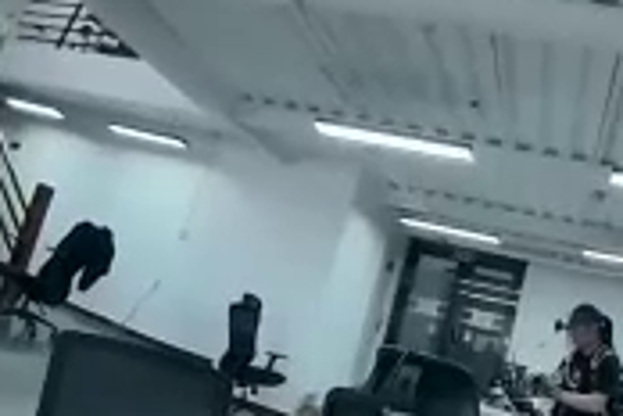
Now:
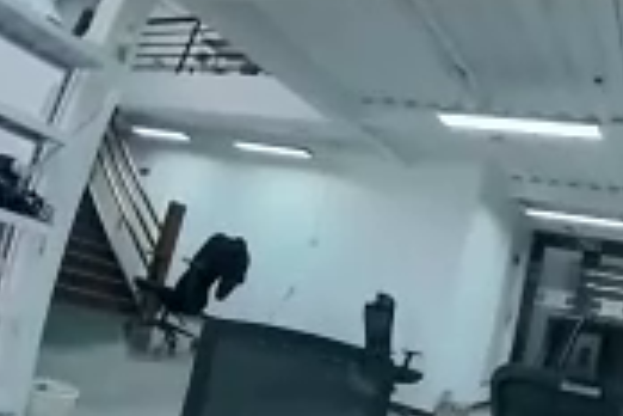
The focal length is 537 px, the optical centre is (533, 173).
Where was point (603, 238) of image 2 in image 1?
[477, 250]
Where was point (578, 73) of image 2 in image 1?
[454, 96]
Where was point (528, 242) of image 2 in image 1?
[402, 248]
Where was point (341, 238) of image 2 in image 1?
[212, 233]
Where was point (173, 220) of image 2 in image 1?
[40, 203]
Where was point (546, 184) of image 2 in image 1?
[422, 194]
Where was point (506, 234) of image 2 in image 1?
[380, 240]
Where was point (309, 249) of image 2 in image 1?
[178, 242]
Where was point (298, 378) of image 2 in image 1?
[152, 384]
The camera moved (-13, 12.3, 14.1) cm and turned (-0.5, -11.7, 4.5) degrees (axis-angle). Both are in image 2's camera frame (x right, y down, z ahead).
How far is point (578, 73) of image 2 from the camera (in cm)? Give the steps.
Match in image 1: (454, 96)
Lens distortion: small
With the camera's turn undone = (454, 96) rotated by (0.5, 11.7, -4.5) degrees = (558, 94)
Parallax in y = 94 - 73 = 21 px
Pixels from centre = 94 - 173 = -79 px
Depth = (focal length × move down - pixels from centre × move ahead) / parallax = (537 × 12.3 - (-79) × 14.1) / 21 = (6605.1 - (-1113.9)) / 21 = 7719 / 21 = 367.6 cm
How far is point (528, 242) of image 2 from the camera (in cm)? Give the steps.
Match in image 1: (402, 248)
Lens distortion: small
With the camera's turn undone = (402, 248) rotated by (0.5, 11.7, -4.5) degrees = (520, 247)
Parallax in x = 520 - 528 = -8 px, too small to triangulate
Depth by eye ≈ 528.9 cm
